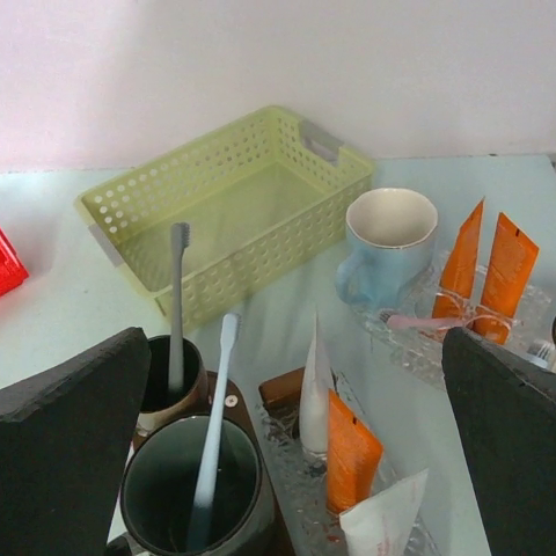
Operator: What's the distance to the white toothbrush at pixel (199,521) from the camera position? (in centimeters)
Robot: 33.0 cm
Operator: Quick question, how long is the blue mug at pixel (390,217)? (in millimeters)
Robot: 115 mm
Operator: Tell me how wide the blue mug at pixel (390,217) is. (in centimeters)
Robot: 7.1 cm
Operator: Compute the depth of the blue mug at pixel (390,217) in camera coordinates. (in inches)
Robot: 18.5 in
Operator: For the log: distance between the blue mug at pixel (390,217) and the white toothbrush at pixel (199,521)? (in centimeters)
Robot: 30.2 cm
